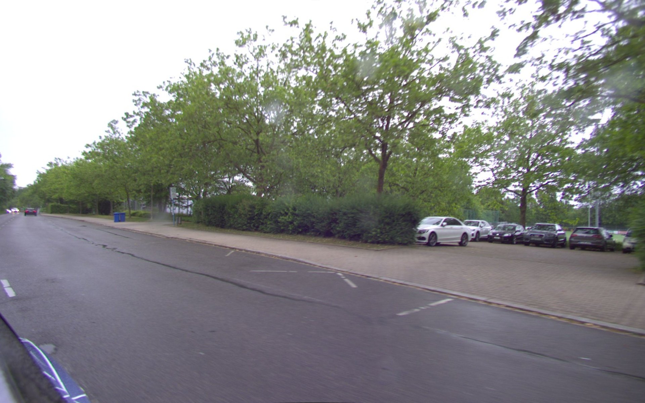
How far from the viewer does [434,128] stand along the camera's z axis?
661 inches

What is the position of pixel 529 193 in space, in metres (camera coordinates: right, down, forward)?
(16.70, -0.54, 26.35)

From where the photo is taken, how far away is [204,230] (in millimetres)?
25768

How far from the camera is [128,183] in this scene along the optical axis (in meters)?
42.4

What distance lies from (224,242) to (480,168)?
19255 mm

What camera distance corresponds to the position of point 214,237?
1980 centimetres

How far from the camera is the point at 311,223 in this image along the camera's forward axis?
17072mm

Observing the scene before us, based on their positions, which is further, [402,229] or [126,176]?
[126,176]

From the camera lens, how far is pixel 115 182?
42.4 metres

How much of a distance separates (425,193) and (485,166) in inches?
291

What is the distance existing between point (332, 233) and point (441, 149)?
22.3 ft

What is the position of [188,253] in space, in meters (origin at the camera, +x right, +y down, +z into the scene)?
(-4.98, 1.97, 12.91)

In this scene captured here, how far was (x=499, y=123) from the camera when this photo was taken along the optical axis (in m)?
26.0

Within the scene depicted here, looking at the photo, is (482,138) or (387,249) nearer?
(387,249)

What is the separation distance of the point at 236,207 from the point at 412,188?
19.0m

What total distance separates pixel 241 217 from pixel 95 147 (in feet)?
102

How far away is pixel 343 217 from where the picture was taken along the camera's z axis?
597 inches

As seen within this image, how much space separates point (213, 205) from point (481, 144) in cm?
2129

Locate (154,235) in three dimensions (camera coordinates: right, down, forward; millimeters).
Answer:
(-10687, 2258, 22022)

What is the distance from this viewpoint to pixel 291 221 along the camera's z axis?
18021 millimetres

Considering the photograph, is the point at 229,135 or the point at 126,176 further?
the point at 126,176

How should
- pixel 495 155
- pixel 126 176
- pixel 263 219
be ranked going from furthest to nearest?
pixel 126 176
pixel 495 155
pixel 263 219

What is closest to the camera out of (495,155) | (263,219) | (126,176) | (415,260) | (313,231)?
(415,260)
